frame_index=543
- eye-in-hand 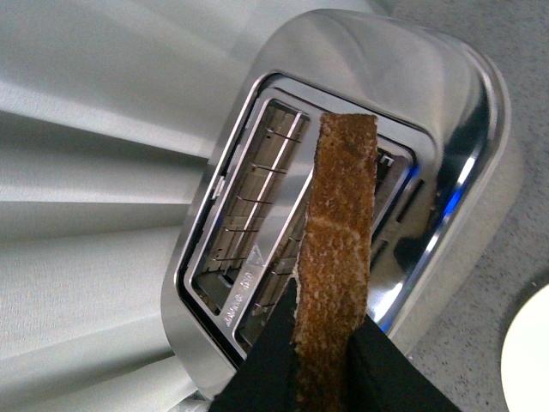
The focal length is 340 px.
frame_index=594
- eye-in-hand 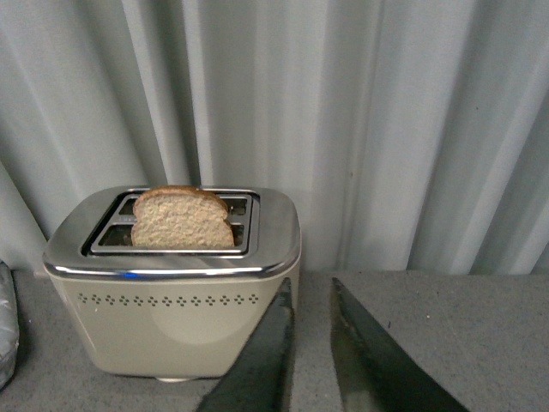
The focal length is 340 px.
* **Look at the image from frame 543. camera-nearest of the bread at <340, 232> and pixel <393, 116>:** The bread at <340, 232>
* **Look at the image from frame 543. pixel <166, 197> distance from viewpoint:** 11 inches
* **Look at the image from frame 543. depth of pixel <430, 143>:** 6 inches
